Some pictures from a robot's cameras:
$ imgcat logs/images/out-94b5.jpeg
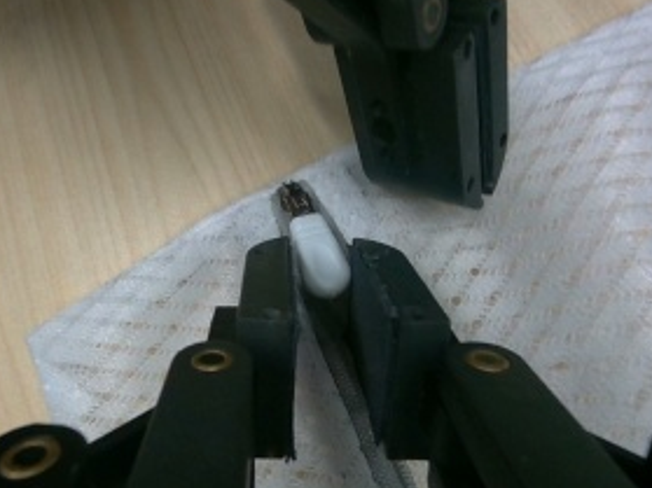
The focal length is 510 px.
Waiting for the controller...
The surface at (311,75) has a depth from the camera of 14 centimeters.
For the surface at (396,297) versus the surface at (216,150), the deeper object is the surface at (216,150).
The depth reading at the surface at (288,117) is 13 centimeters.
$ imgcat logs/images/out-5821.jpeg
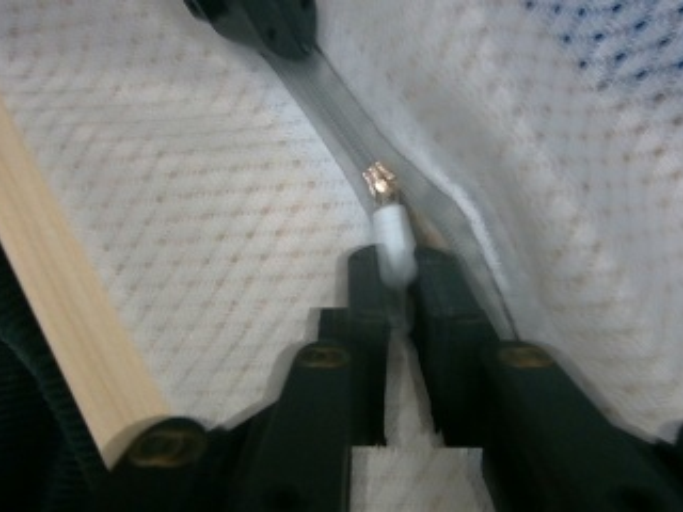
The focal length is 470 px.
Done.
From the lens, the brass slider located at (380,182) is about 10 centimeters away.
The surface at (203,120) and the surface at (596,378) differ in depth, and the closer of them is the surface at (596,378).
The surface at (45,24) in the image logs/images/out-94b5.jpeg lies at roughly 15 centimeters from the camera.
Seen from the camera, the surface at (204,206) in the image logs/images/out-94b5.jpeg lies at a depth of 13 centimeters.
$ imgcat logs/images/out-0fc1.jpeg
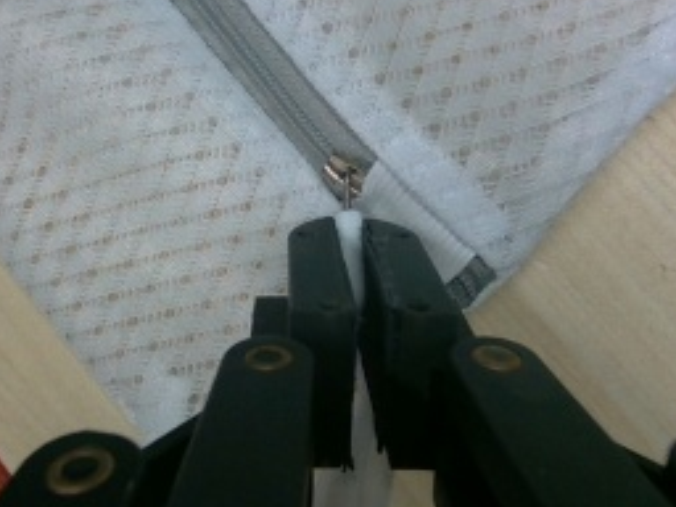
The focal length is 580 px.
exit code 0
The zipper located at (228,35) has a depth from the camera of 12 centimeters.
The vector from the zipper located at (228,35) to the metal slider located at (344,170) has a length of 4 centimeters.
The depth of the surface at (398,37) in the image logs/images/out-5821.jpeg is 12 centimeters.
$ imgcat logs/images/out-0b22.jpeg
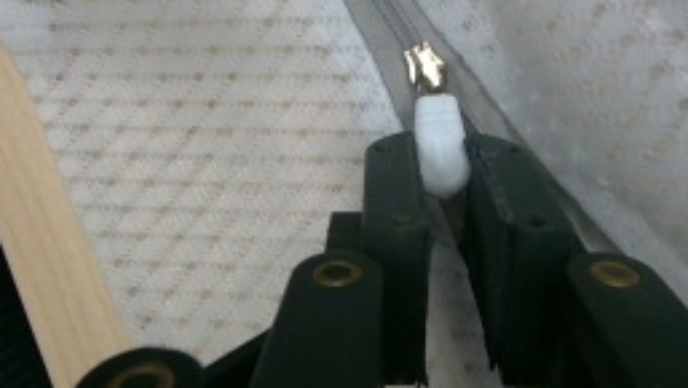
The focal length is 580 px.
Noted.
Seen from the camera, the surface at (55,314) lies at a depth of 13 centimeters.
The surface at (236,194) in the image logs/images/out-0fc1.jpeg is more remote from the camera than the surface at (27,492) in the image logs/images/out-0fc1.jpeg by 7 centimeters.
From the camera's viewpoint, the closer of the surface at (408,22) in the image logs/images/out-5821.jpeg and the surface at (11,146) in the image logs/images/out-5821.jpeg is the surface at (408,22) in the image logs/images/out-5821.jpeg.
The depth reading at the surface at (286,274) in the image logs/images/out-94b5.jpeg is 8 centimeters.
